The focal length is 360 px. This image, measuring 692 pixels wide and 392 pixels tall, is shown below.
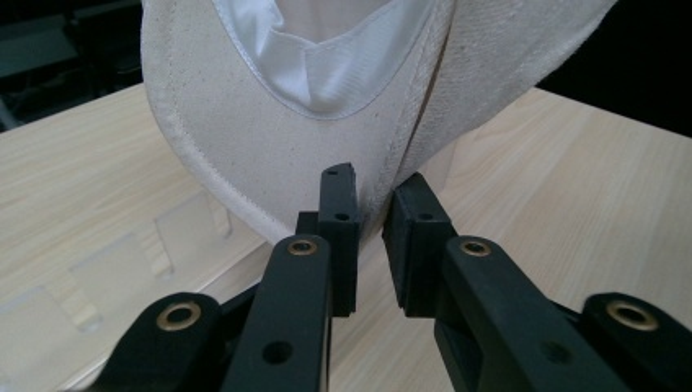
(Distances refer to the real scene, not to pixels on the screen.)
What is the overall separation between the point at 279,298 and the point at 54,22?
152.7cm

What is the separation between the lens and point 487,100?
0.089m

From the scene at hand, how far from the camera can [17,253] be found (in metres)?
0.232

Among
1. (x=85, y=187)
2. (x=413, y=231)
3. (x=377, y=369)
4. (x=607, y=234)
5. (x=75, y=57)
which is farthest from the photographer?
(x=75, y=57)

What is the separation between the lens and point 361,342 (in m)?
0.197

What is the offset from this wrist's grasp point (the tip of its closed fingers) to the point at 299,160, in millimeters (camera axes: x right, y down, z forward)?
(-25, -10, 43)

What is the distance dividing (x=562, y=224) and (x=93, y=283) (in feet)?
0.974

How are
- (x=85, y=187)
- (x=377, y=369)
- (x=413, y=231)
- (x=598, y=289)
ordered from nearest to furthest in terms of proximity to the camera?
(x=413, y=231) → (x=377, y=369) → (x=598, y=289) → (x=85, y=187)

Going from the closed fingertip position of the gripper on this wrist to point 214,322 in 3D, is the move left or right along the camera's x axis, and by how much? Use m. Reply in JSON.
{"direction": "left", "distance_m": 0.026}

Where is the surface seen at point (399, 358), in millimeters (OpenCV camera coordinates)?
(29, 88, 192)

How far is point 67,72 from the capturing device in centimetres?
127.1

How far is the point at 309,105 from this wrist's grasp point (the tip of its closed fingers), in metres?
0.070

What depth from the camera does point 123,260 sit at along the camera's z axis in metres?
0.176

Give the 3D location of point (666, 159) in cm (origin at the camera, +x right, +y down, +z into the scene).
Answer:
(29.1, -3.4, 31.9)

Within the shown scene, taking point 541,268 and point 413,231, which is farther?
point 541,268

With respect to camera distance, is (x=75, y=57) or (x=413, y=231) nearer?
(x=413, y=231)

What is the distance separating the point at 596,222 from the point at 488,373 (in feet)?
0.862

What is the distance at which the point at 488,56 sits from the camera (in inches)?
3.11

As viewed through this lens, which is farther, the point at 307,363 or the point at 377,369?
the point at 377,369

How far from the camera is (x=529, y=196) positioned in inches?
11.04

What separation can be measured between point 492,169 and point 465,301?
264mm

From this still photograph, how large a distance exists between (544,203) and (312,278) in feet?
0.870

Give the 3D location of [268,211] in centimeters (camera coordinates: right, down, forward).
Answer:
(-2.9, 0.6, 13.4)

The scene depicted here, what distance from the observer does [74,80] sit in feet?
4.336

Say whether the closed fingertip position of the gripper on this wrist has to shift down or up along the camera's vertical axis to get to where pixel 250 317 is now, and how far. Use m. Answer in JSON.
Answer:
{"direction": "down", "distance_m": 0.024}

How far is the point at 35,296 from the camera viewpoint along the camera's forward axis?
0.156 metres

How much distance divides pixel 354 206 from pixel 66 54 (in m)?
1.525
